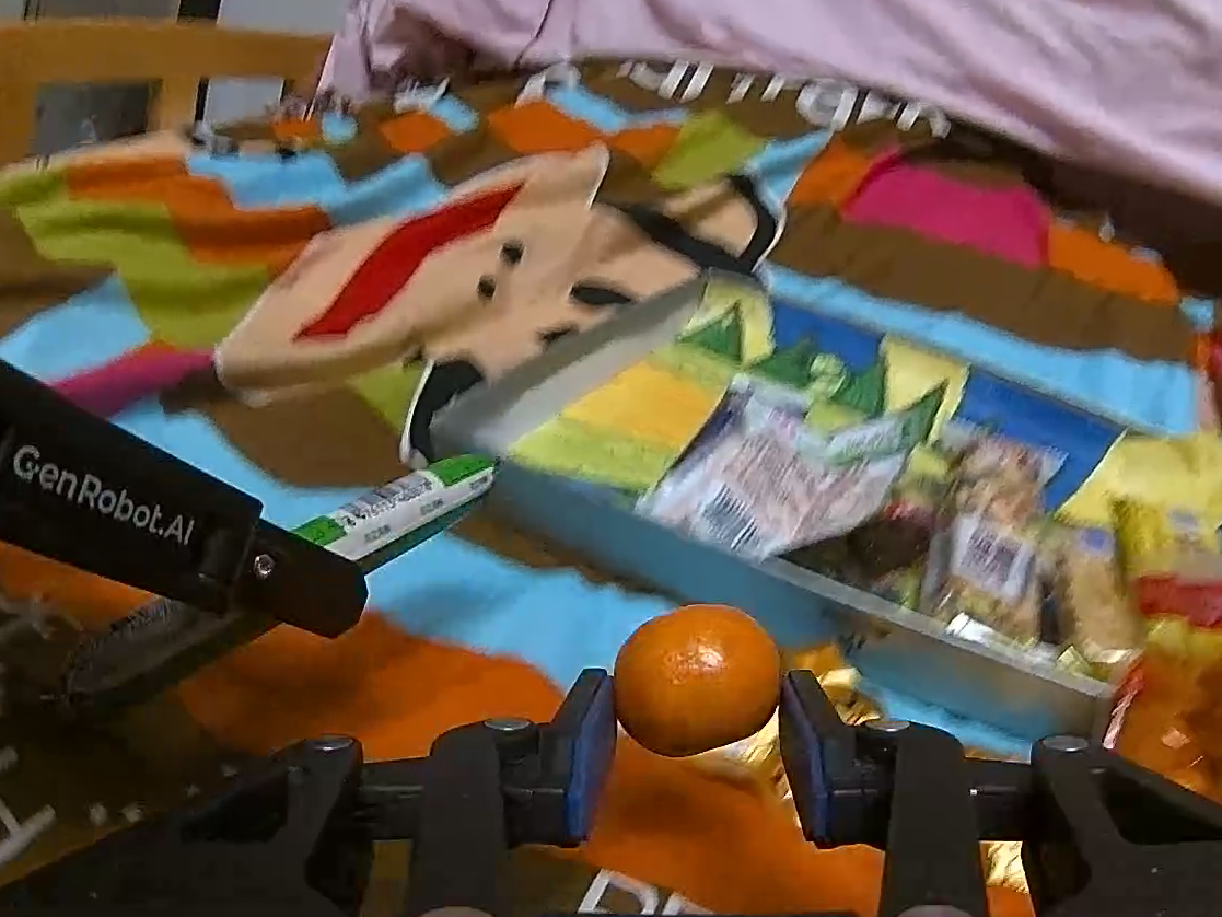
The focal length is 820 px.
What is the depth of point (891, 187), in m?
0.56
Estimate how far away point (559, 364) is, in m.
0.39
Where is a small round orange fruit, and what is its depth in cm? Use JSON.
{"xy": [697, 676], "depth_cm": 13.4}
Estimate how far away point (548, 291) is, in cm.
47.3
